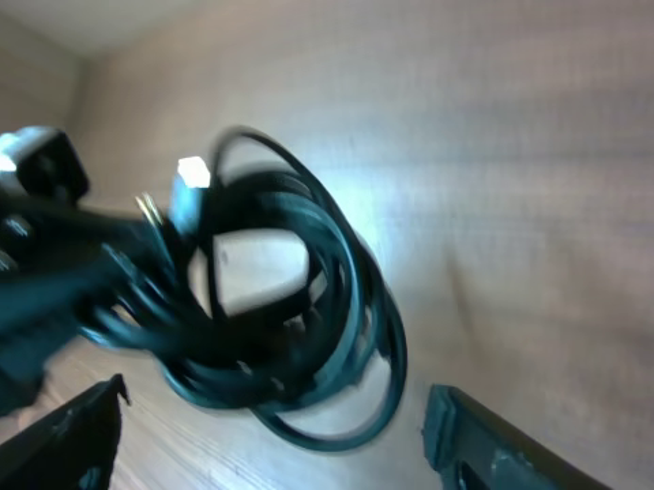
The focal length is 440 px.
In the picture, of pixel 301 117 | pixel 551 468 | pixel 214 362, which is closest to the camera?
pixel 551 468

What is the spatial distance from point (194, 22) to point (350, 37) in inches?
11.04

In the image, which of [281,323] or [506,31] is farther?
[506,31]

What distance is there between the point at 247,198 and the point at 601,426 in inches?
9.03

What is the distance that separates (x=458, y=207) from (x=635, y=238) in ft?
0.334

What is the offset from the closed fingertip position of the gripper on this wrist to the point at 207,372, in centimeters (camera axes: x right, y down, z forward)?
(-3.3, 1.1, 6.2)

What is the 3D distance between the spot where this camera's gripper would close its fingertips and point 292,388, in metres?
0.065

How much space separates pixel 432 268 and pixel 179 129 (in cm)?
38.1

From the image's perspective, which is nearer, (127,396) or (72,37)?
(127,396)

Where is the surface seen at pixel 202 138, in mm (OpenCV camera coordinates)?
(-149, -128, 515)

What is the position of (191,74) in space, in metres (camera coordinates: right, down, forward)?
(-0.176, -0.222, 0.556)

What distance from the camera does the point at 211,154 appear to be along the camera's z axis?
19.48 inches

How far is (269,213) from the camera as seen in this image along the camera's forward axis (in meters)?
0.175

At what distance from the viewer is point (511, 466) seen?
6.8 cm

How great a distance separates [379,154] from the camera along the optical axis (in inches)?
14.58

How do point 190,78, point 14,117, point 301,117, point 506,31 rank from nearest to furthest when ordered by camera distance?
1. point 506,31
2. point 301,117
3. point 190,78
4. point 14,117

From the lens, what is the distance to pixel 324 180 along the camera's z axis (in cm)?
39.7

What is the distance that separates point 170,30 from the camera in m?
0.609

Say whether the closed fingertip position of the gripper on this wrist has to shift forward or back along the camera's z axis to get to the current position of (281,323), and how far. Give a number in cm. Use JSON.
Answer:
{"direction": "forward", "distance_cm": 6.8}

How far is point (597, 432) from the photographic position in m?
0.256

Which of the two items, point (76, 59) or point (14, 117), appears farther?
point (76, 59)

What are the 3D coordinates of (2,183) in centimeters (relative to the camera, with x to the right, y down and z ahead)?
(-15.5, -3.0, 19.4)

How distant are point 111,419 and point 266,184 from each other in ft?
0.352

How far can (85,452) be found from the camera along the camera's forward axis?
75 millimetres

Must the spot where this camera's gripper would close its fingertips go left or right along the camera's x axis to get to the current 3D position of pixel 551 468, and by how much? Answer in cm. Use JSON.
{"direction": "right", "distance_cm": 4.2}

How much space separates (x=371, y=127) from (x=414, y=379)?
0.205m

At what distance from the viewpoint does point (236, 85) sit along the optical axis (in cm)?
49.7
